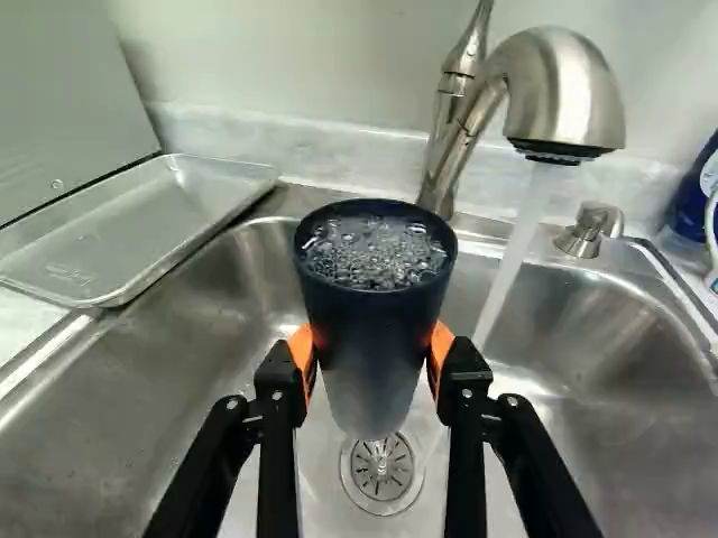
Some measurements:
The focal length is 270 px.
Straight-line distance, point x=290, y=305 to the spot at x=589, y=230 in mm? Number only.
444
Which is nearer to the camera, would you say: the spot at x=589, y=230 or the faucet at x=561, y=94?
faucet
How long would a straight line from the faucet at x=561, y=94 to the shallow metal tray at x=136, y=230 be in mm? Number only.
460
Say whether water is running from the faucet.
Yes, it's running.
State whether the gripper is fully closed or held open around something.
The gripper is partly open, with its fingers closed around a cup.
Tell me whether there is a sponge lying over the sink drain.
No, there is no sponge over the drain.
